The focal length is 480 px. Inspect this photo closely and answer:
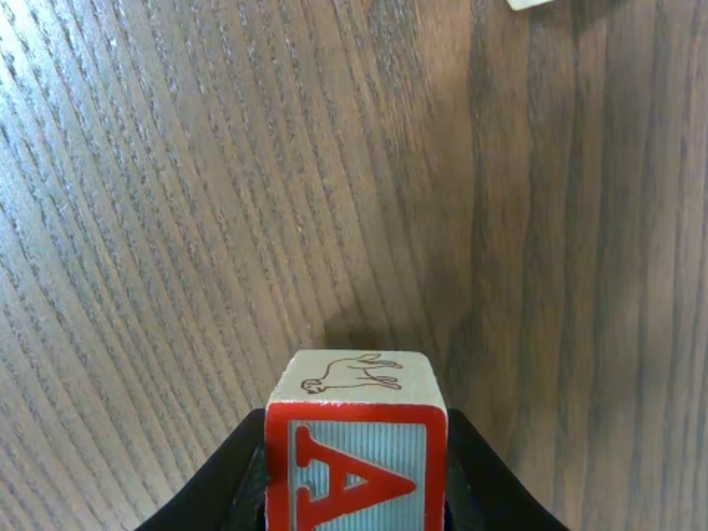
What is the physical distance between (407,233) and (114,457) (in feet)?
0.296

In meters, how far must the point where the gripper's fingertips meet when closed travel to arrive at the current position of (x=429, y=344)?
0.040

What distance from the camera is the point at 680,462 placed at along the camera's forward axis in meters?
0.168

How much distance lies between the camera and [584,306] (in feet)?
0.443

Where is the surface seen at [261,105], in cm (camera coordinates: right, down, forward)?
(-1.9, -3.3, 9.8)

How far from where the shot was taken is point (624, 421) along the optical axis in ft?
0.506

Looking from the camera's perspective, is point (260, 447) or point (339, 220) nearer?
point (260, 447)

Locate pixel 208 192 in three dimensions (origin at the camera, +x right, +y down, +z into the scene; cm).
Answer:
(-3.1, -1.5, 10.1)

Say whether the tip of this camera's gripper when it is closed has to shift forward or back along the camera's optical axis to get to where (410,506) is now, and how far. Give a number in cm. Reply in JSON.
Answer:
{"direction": "back", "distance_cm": 1.9}

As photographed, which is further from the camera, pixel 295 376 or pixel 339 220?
pixel 339 220

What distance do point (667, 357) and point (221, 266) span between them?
13.8cm

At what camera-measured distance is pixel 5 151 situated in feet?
0.294

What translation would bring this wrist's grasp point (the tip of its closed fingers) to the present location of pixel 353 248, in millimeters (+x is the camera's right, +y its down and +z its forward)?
(2, -38, 18)

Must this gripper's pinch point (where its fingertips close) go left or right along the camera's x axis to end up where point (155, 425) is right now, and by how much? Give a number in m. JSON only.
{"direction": "left", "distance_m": 0.047}

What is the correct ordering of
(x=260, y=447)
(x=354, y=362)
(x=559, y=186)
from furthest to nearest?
(x=559, y=186) > (x=354, y=362) > (x=260, y=447)

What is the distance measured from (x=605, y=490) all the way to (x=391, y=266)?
0.119 metres

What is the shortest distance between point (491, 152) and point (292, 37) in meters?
0.052

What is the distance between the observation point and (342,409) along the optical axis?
0.248 feet

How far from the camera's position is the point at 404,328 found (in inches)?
4.84

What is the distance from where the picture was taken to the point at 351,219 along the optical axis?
11.0 centimetres

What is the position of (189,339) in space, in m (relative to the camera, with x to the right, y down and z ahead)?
(-0.038, 0.017, 0.111)

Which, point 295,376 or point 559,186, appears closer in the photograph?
point 295,376

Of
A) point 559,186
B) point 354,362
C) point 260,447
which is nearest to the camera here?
point 260,447

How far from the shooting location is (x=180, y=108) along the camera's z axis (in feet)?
0.310

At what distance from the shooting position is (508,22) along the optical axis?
0.341 ft

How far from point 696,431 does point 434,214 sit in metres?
0.131

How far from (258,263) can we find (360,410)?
0.047 metres
